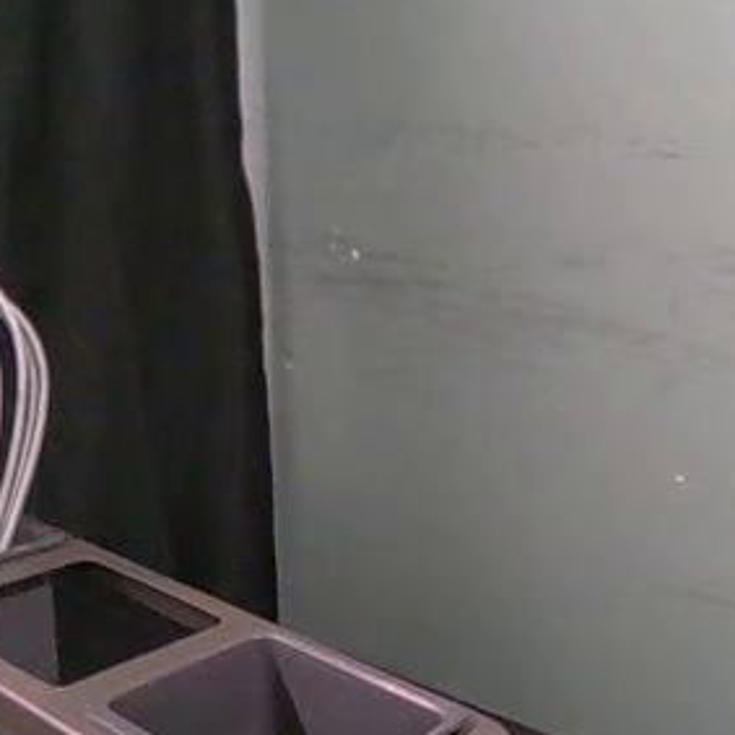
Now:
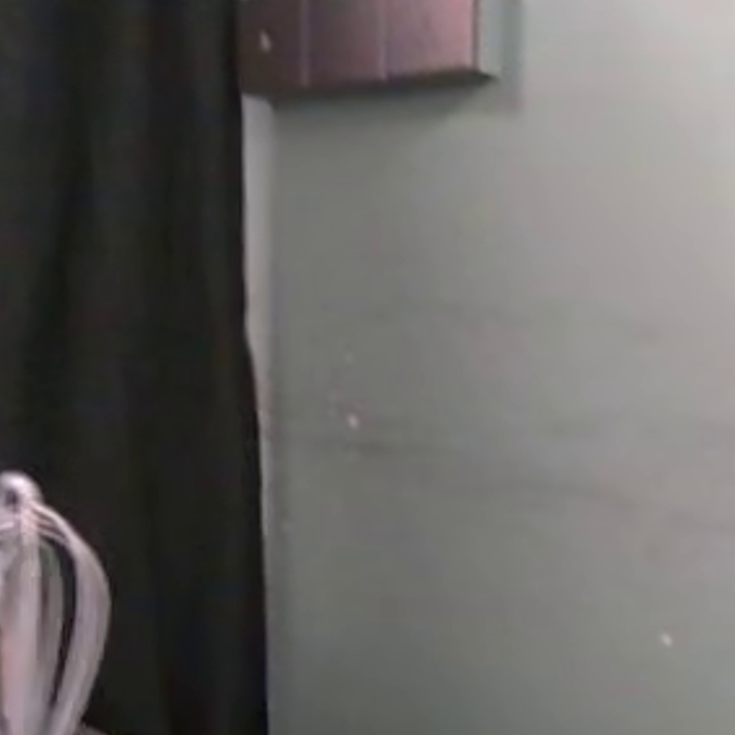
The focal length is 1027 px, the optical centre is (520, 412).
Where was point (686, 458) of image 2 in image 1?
[703, 288]
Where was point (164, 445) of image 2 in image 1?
[158, 279]
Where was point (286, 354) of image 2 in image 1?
[283, 184]
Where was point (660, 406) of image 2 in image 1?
[677, 232]
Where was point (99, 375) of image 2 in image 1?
[87, 203]
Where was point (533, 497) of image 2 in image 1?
[541, 331]
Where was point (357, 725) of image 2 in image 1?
[361, 567]
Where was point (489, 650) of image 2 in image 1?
[495, 491]
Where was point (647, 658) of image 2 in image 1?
[657, 497]
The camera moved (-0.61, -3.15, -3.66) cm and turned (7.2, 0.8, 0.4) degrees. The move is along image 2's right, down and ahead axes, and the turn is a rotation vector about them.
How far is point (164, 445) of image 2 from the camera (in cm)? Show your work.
Match in image 1: (158, 279)
Lens distortion: small
Corrected for the turn = (158, 279) rotated by (-7.2, -0.8, -0.4) degrees = (144, 411)
Parallax in y = 411 - 445 = -34 px
Pixels from centre = 411 - 412 = -1 px
Depth = (focal length × move down - pixels from centre × move ahead) / parallax = (1027 × (-3.15) - (-1) × (-3.66)) / (-34) = (-3235.05 - 3.66) / (-34) = -3238.71 / (-34) = 95.3 cm
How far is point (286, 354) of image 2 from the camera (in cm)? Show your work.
Match in image 1: (283, 184)
Lens distortion: small
Corrected for the turn = (283, 184) rotated by (-7.2, -0.8, -0.4) degrees = (271, 318)
Parallax in y = 318 - 354 = -36 px
Pixels from centre = 318 - 412 = -94 px
Depth = (focal length × move down - pixels from centre × move ahead) / parallax = (1027 × (-3.15) - (-94) × (-3.66)) / (-36) = (-3235.05 - 344.04) / (-36) = -3579.09 / (-36) = 99.4 cm
